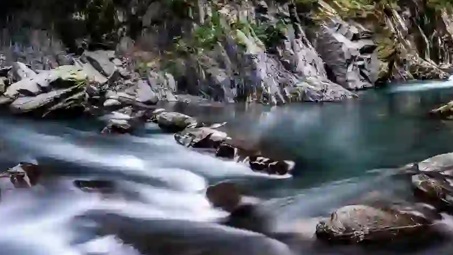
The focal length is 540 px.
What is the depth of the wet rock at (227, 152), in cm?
878.1
